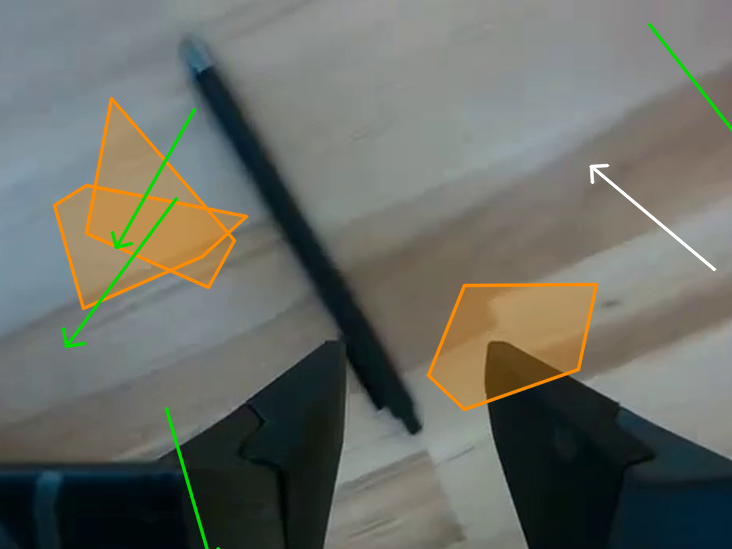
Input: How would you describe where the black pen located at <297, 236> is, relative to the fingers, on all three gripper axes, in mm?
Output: 37mm left, 12mm up, 63mm forward
